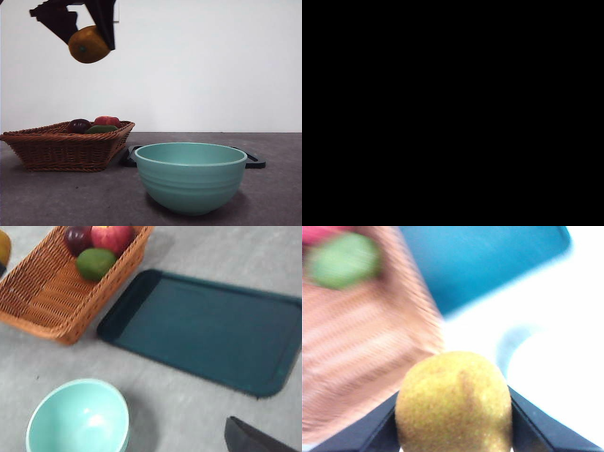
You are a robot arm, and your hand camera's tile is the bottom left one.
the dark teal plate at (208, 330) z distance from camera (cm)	45.3
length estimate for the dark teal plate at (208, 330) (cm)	26.6
